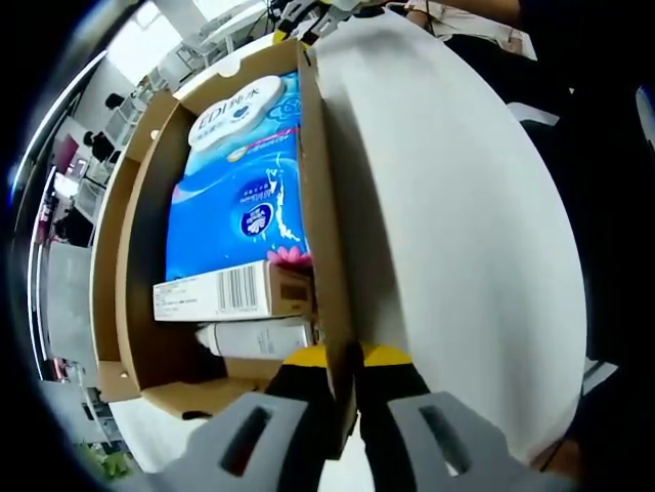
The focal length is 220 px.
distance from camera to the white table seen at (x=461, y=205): 15.1 cm
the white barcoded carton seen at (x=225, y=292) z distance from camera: 10.4 cm
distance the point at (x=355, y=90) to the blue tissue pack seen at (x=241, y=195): 19.2 cm
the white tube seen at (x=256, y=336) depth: 13.0 cm
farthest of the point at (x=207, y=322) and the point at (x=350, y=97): the point at (x=350, y=97)
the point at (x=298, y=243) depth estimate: 11.2 cm
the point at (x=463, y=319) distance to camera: 13.2 cm
